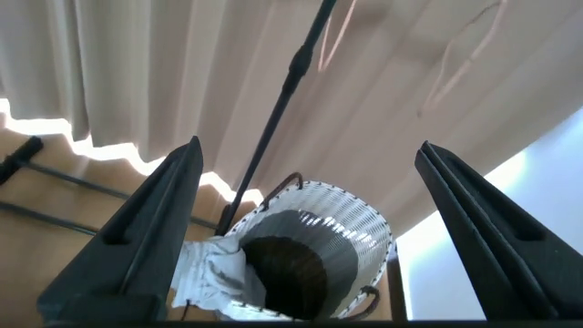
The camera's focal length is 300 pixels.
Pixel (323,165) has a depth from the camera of 1.178 meters.
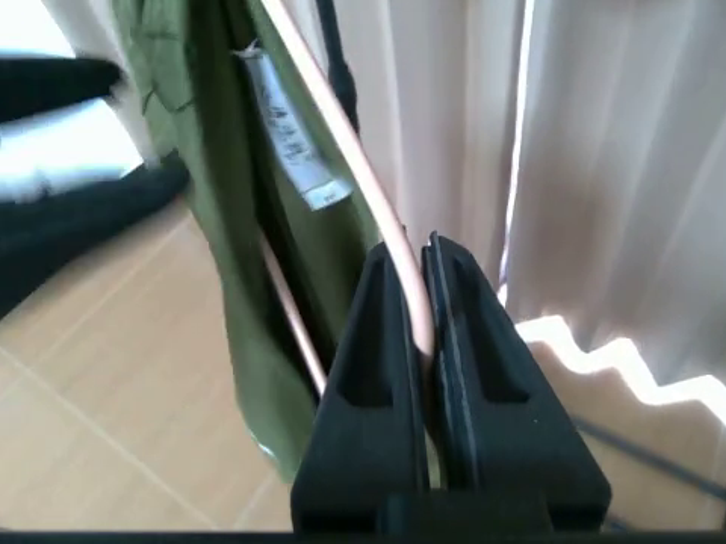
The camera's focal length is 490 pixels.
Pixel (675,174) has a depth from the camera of 0.718 meters.
